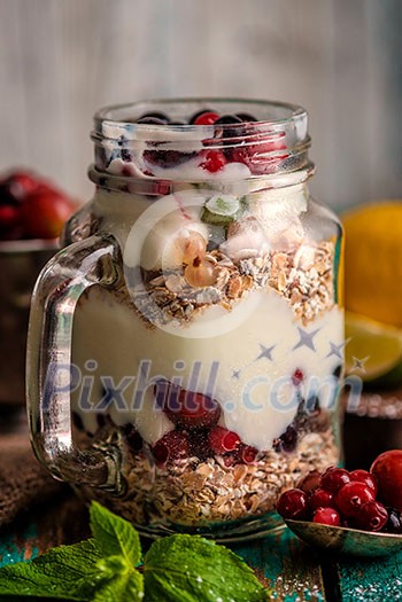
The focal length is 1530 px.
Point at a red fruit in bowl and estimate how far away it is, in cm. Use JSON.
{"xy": [45, 213], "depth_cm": 54.4}
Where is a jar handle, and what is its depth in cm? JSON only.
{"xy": [59, 361], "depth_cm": 43.1}
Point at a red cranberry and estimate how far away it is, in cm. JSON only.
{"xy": [353, 498], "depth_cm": 42.6}
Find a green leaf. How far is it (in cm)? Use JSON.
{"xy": [115, 534], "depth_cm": 40.7}
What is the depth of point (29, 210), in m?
0.547
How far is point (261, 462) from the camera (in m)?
0.440
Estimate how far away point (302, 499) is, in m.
0.431
